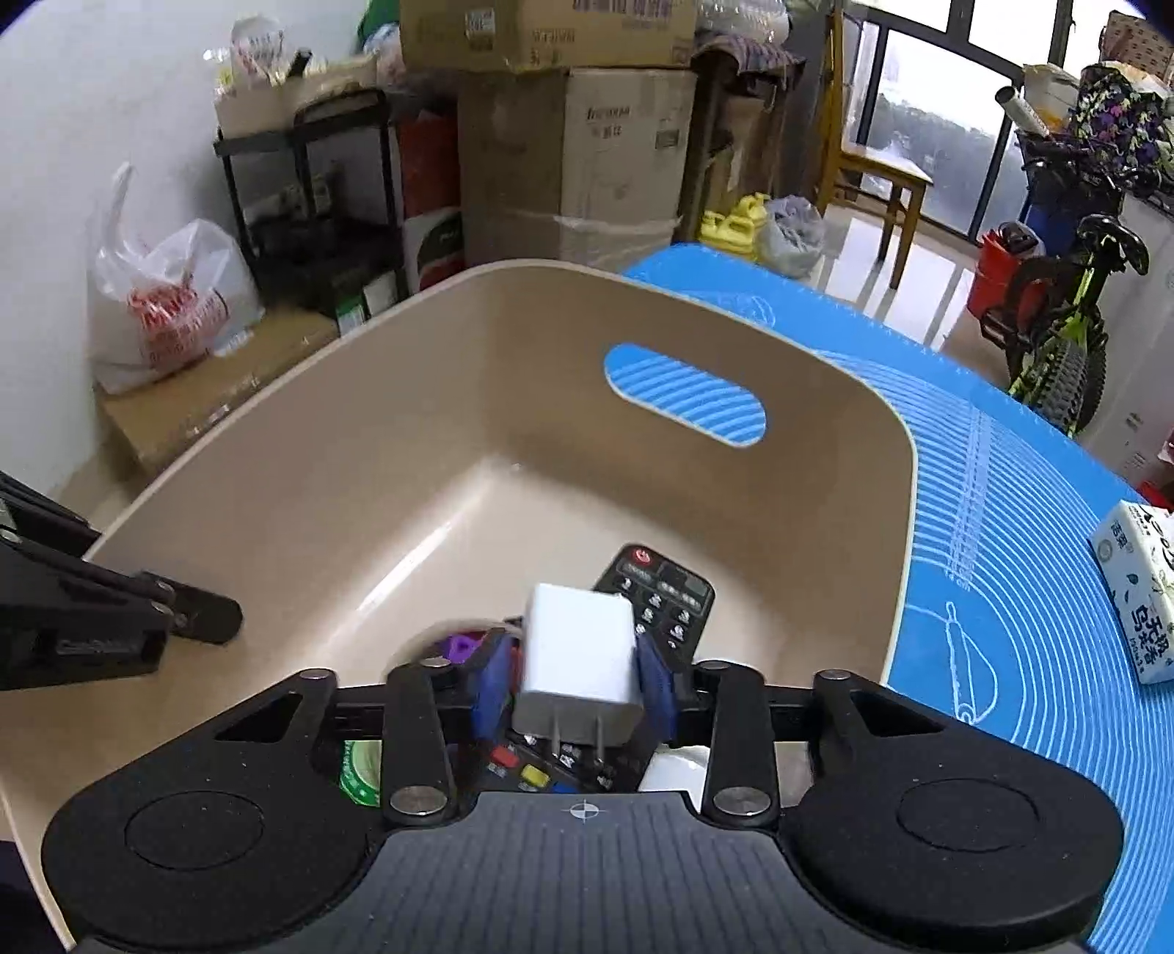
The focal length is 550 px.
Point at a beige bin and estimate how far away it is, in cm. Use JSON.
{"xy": [450, 459], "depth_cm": 27.3}
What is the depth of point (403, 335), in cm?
20.6
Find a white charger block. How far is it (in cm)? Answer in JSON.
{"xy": [580, 684], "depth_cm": 14.7}
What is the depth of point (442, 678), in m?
0.090
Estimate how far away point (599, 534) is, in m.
0.280
